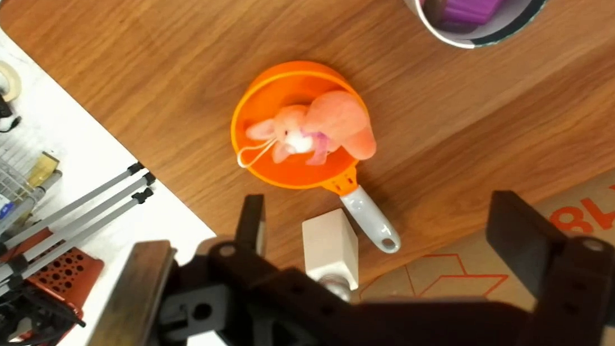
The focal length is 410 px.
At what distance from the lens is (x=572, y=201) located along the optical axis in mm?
329

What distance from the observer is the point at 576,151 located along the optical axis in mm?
291

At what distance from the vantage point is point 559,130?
28.4cm

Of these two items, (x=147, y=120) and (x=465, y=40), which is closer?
(x=465, y=40)

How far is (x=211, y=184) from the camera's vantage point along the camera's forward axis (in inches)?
12.75

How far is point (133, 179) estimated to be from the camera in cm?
114.3

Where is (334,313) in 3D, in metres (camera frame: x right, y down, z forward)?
(0.005, 0.028, 0.082)

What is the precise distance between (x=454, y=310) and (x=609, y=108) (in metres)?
0.261

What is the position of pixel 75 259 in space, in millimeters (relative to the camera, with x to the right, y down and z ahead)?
(-753, 282, 1334)

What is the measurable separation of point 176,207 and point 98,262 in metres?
0.383

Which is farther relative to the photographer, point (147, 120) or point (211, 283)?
point (147, 120)

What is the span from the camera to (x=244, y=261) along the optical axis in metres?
0.108

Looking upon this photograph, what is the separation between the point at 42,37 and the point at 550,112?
0.344m

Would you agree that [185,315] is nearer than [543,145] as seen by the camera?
Yes

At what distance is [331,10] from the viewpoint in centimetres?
25.3

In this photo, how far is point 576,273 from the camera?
0.311ft

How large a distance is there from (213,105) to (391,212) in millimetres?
160

